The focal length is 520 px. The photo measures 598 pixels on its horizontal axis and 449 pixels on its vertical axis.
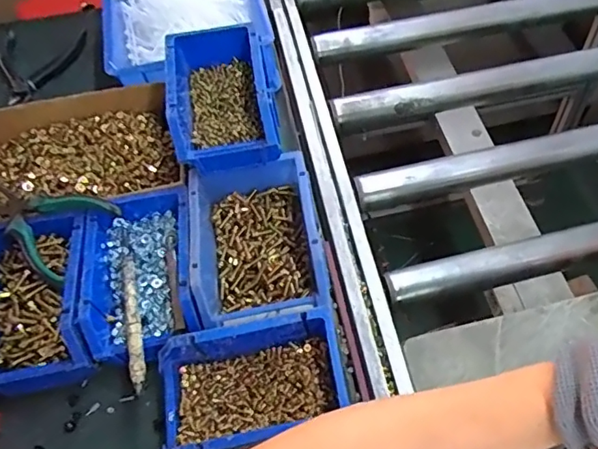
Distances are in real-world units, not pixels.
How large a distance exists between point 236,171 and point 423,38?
47.5 centimetres

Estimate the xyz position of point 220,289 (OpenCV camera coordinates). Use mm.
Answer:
(-77, 66, 534)

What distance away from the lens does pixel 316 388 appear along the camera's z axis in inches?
17.81

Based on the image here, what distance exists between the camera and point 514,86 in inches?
29.93

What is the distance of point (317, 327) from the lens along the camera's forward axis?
47.7 centimetres

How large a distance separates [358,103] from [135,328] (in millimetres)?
448

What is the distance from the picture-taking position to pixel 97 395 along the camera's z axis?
51.1cm

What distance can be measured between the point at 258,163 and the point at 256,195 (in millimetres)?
42

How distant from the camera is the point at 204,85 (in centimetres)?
61.6

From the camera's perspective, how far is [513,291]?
778 millimetres

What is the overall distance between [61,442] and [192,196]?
0.256 metres

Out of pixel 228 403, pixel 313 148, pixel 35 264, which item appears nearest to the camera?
pixel 228 403

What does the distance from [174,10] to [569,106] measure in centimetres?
90.2

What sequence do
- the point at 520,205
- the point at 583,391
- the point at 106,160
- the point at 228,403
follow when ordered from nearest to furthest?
the point at 583,391 → the point at 228,403 → the point at 106,160 → the point at 520,205

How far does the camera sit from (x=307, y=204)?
0.521 m

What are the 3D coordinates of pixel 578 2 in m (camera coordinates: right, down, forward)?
(0.464, -0.366, 0.823)

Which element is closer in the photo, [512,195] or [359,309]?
[359,309]

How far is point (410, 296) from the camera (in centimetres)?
58.3

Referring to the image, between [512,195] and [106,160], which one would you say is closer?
[106,160]

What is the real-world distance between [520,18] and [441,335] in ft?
1.954

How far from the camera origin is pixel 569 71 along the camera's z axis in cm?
76.3

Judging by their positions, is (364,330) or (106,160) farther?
(106,160)

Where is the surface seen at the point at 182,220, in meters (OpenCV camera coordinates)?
(-0.113, -0.003, 0.533)
